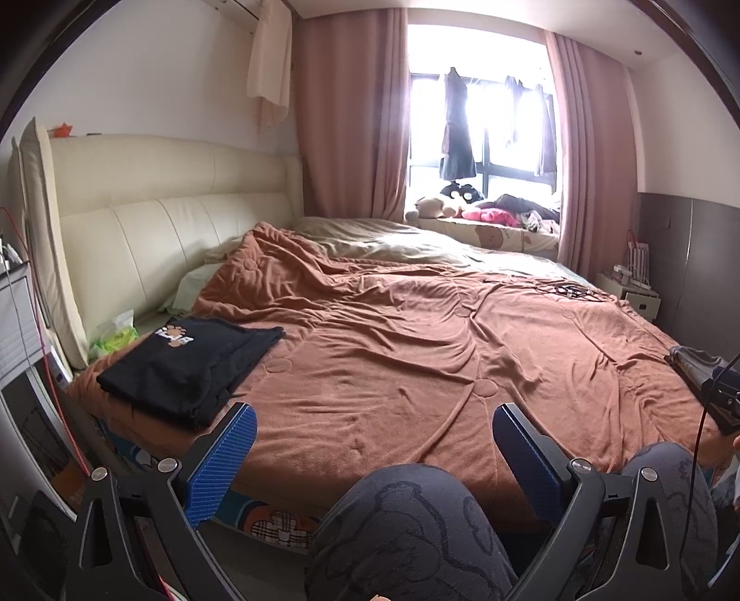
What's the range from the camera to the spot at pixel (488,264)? Around 133.1 cm.
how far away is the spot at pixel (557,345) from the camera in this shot Around 57.3 cm.
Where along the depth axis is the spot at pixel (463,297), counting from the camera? Around 83.4 cm.
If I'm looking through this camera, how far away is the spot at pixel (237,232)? Around 107.6 cm.
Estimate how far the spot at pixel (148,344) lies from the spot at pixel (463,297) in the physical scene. Around 83.6 cm.
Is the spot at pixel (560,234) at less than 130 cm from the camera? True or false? False.
